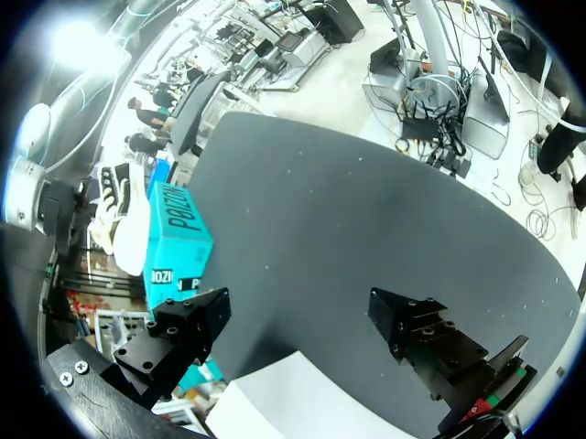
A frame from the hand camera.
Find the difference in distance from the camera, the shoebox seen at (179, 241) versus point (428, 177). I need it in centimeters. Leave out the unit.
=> 19.9
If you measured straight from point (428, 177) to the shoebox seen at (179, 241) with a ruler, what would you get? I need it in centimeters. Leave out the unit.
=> 52.6
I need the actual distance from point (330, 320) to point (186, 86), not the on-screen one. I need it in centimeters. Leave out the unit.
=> 365.0
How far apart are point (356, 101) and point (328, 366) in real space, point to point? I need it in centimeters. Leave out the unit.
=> 145.0
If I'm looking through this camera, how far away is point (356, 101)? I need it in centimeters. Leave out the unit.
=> 112.1
